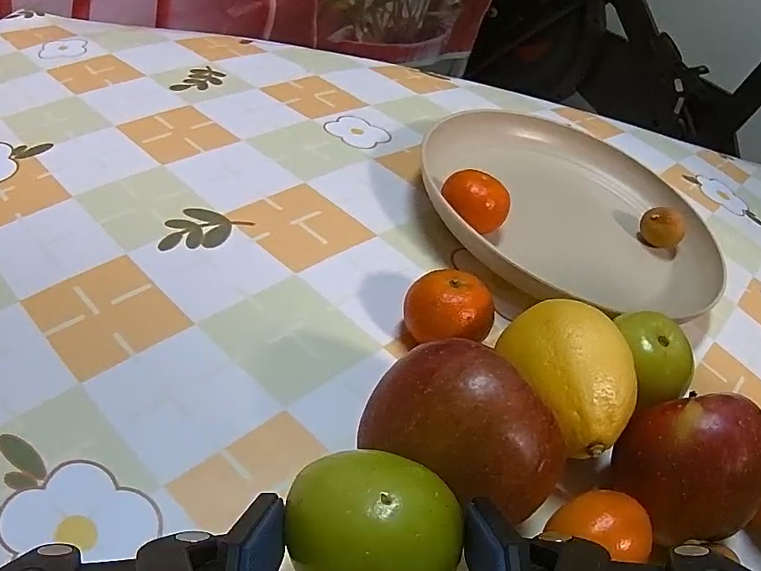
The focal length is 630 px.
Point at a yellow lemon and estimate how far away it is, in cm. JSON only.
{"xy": [569, 375], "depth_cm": 21.8}
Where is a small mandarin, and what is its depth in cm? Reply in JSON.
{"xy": [477, 198], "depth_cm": 31.4}
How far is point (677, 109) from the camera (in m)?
1.109
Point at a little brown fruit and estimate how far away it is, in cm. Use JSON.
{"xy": [662, 228], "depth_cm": 35.8}
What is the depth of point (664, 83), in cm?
106.9
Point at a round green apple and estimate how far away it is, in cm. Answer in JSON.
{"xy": [373, 537], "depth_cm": 13.5}
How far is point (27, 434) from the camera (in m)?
0.204
